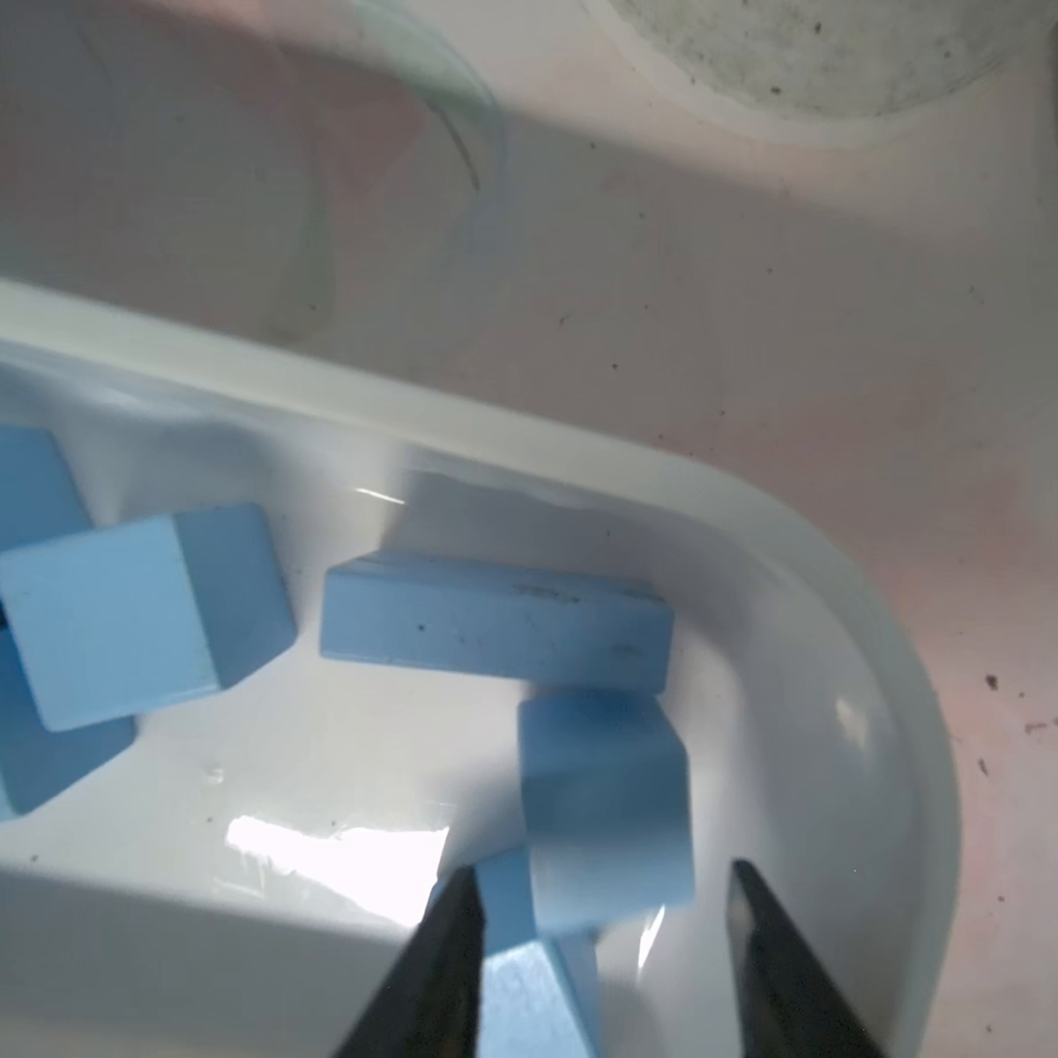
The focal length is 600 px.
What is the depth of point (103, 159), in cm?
12.0
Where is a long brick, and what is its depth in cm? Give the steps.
Position in the image: (496, 622)
Endpoints: (322, 600), (671, 644)
Apparent size = sqrt((671 - 322)^2 + (644 - 600)^2) = 352 px
Real size ≈ 6.0 cm
Distance = focal length * real size / apparent size = 600 * 6.0 / 352 = 10.2 cm
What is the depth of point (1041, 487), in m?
0.139
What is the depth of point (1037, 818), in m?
0.148
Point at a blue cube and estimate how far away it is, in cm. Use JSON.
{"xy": [532, 994], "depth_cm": 10.9}
